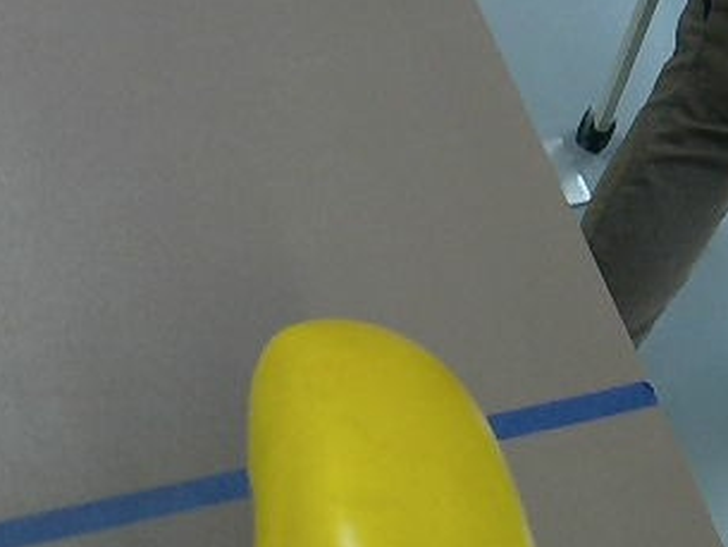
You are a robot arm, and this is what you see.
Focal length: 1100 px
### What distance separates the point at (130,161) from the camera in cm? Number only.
42.2

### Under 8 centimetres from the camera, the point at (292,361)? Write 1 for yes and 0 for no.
0

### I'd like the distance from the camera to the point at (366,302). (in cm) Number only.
40.3

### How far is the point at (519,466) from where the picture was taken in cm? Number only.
37.4

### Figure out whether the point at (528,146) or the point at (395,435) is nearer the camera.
point at (395,435)

